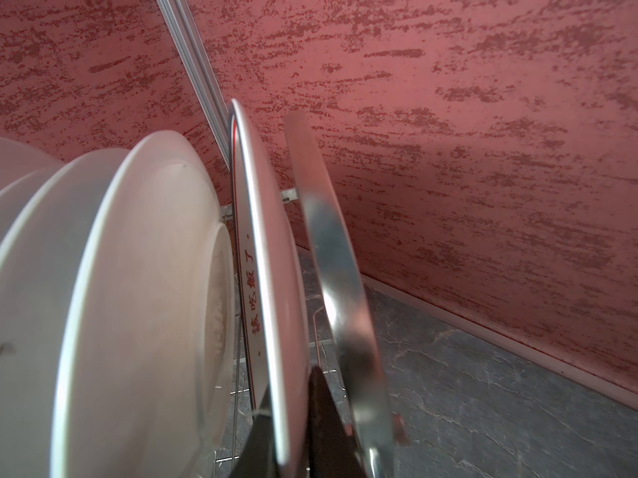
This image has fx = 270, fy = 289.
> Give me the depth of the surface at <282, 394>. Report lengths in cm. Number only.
6.4
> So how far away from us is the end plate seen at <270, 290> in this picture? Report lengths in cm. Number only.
7.1
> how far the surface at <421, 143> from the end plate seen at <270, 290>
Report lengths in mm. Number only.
318
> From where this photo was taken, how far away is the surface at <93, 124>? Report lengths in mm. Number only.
372
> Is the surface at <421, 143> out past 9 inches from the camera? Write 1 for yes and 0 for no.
1
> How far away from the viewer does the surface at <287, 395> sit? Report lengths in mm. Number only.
66
